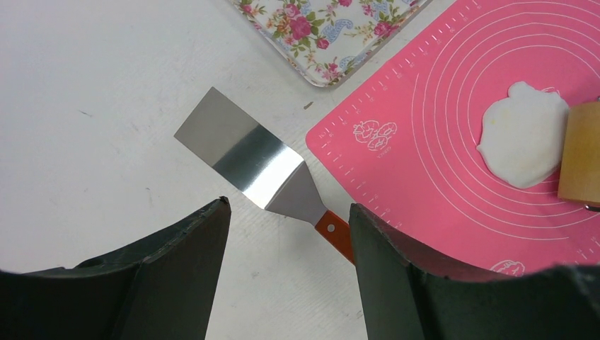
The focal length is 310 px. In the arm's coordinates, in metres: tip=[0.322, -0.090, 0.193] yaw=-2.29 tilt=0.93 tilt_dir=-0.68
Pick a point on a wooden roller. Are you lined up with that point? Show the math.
Wooden roller: pixel (580, 168)
Where the gripper would land if it went straight down: (302, 197)
Offset right in the image ≈ 0.264 m
Offset up in the image ≈ 0.031 m
Image right, in the arm's axes = (cos(yaw), sin(yaw)) = (cos(-2.29), sin(-2.29)) = (-0.659, -0.752)
Image up, in the arm's axes = (-sin(yaw), cos(yaw)) = (0.752, -0.659)
Move = offset right * image right + offset up * image up = 0.264 * (-0.659, -0.752) + 0.031 * (0.752, -0.659) = (-0.151, -0.219) m
New position = tip + move = (0.322, -0.090) + (-0.151, -0.219) = (0.171, -0.309) m
Distance to move = sqrt((-0.151)^2 + (-0.219)^2) = 0.266 m
Lined up (within 0.02 m)? 0.266 >= 0.02, so no
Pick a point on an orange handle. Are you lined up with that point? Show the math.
Orange handle: pixel (332, 227)
Where the gripper would land if it went straight down: (302, 197)
Offset right in the image ≈ 0.030 m
Offset up in the image ≈ -0.025 m
Image right, in the arm's axes = (cos(yaw), sin(yaw)) = (cos(-2.29), sin(-2.29)) = (-0.659, -0.752)
Image up, in the arm's axes = (-sin(yaw), cos(yaw)) = (0.752, -0.659)
Move = offset right * image right + offset up * image up = 0.030 * (-0.659, -0.752) + (-0.025) * (0.752, -0.659) = (-0.039, -0.006) m
New position = tip + move = (0.322, -0.090) + (-0.039, -0.006) = (0.283, -0.096) m
Distance to move = sqrt((-0.039)^2 + (-0.006)^2) = 0.039 m
Lined up (within 0.02 m)? 0.039 >= 0.02, so no
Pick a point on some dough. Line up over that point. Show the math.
Dough: pixel (519, 146)
Where the gripper would land if it went straight down: (302, 197)
Offset right in the image ≈ 0.227 m
Offset up in the image ≈ 0.055 m
Image right, in the arm's axes = (cos(yaw), sin(yaw)) = (cos(-2.29), sin(-2.29)) = (-0.659, -0.752)
Image up, in the arm's axes = (-sin(yaw), cos(yaw)) = (0.752, -0.659)
Move = offset right * image right + offset up * image up = 0.227 * (-0.659, -0.752) + 0.055 * (0.752, -0.659) = (-0.108, -0.207) m
New position = tip + move = (0.322, -0.090) + (-0.108, -0.207) = (0.214, -0.297) m
Distance to move = sqrt((-0.108)^2 + (-0.207)^2) = 0.233 m
Lined up already (within 0.02 m)? 0.233 >= 0.02, so no
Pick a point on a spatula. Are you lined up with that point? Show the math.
Spatula: pixel (221, 134)
Where the gripper would land if it went straight down: (302, 197)
Offset right in the image ≈ -0.090 m
Offset up in the image ≈ 0.069 m
Image right, in the arm's axes = (cos(yaw), sin(yaw)) = (cos(-2.29), sin(-2.29)) = (-0.659, -0.752)
Image up, in the arm's axes = (-sin(yaw), cos(yaw)) = (0.752, -0.659)
Move = offset right * image right + offset up * image up = -0.090 * (-0.659, -0.752) + 0.069 * (0.752, -0.659) = (0.111, 0.022) m
New position = tip + move = (0.322, -0.090) + (0.111, 0.022) = (0.433, -0.068) m
Distance to move = sqrt(0.111^2 + 0.022^2) = 0.113 m
Lined up (within 0.02 m)? 0.113 >= 0.02, so no
